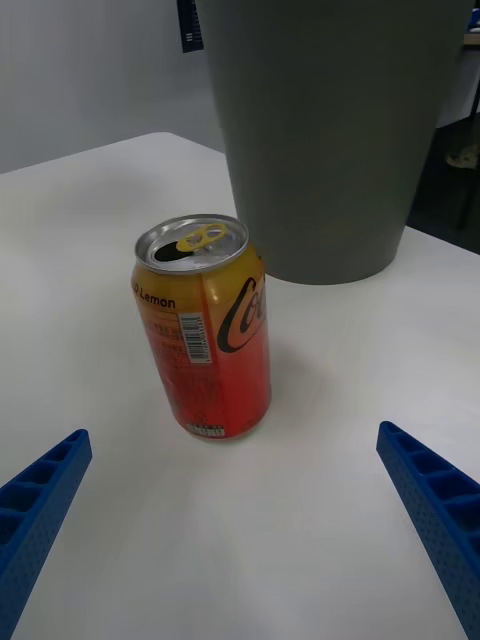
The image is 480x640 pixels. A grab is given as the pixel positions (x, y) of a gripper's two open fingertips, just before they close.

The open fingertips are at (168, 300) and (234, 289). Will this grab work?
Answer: No

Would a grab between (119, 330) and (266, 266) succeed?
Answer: Yes

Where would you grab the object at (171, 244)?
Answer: [[117, 309], [283, 281]]

